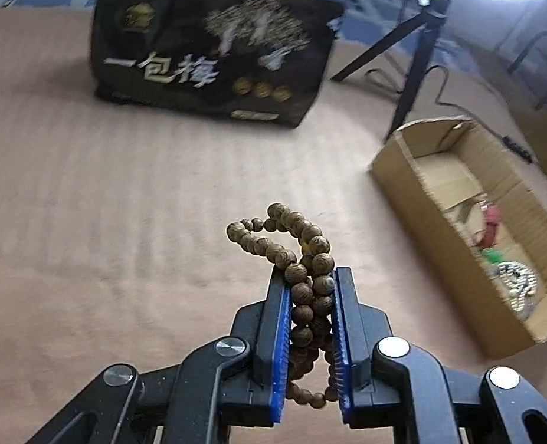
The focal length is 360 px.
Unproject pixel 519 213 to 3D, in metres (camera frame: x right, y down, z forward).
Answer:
(0.311, -0.004, 0.386)

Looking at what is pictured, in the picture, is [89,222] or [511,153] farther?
[511,153]

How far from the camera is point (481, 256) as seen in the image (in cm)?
36.5

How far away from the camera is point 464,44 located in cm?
167.6

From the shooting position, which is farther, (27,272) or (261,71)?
(261,71)

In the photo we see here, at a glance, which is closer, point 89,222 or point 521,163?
point 89,222

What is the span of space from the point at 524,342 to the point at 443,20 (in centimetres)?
35.0

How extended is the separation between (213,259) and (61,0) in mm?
503

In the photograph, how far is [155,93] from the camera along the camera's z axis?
13.17 inches

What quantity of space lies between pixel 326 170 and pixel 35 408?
1.130 ft

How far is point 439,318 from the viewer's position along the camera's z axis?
313mm

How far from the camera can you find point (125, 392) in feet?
0.22

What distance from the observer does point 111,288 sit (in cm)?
25.1

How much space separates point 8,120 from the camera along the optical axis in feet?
0.94

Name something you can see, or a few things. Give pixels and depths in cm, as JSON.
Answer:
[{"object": "bed", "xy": [71, 225], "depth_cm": 26.4}]

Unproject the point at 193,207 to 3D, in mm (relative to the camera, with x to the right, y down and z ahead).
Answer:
(-69, -11, 307)

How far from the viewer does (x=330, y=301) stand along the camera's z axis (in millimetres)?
111

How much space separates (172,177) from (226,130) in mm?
84
